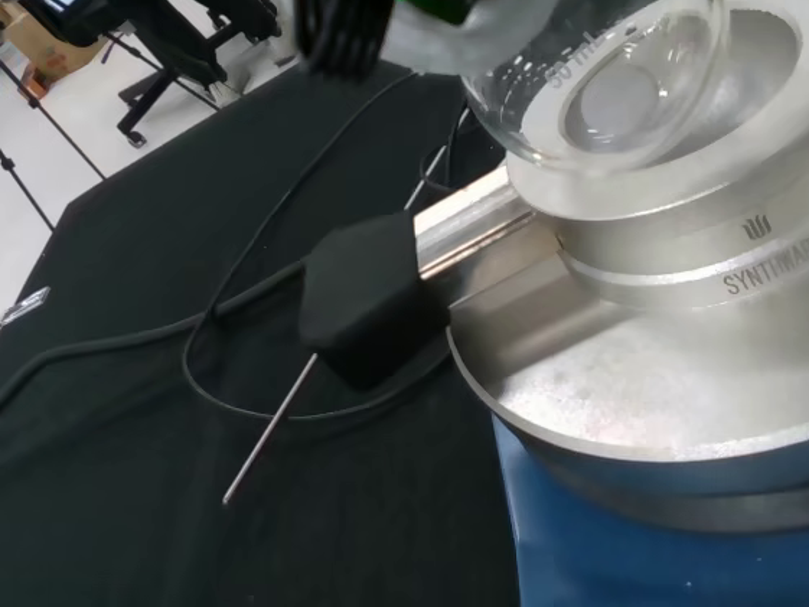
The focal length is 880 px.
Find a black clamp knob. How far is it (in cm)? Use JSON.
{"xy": [368, 302], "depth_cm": 19.3}
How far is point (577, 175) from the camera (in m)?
0.176
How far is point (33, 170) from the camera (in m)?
3.448
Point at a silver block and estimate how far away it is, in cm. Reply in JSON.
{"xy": [750, 247], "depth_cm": 16.3}
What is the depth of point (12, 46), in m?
4.309
